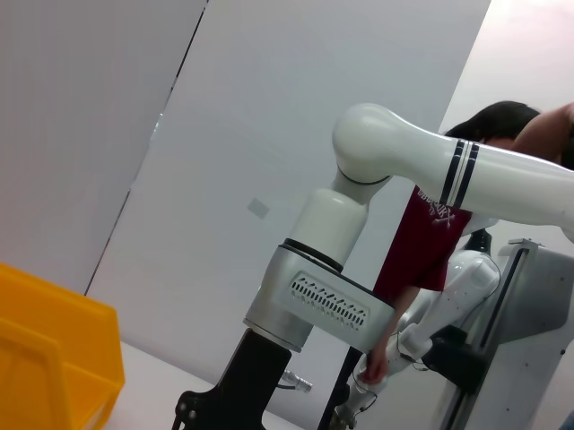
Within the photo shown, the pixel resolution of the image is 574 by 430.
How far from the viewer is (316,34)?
0.854 m

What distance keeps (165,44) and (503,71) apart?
2156mm

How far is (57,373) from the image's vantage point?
0.373 m

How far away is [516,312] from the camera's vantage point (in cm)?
188.5

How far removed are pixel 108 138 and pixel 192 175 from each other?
139 mm

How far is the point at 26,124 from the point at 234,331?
44.9 cm

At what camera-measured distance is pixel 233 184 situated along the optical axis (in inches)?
32.94

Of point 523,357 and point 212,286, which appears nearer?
point 212,286

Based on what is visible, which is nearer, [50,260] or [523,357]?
[50,260]

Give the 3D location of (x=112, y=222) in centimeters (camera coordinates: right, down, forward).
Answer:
(-25.8, 0.8, 84.2)

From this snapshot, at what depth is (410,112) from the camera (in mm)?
829

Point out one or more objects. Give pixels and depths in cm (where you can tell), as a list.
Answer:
- person [448,225]
- yellow bin [54,359]: 37.2 cm

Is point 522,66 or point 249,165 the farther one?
point 522,66

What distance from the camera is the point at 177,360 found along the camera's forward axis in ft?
2.706

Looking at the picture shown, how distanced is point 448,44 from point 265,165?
1.099 ft

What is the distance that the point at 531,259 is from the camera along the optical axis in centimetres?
189.0

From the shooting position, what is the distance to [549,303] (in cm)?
187.6

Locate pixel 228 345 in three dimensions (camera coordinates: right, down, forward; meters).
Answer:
(-0.079, 0.192, 0.819)
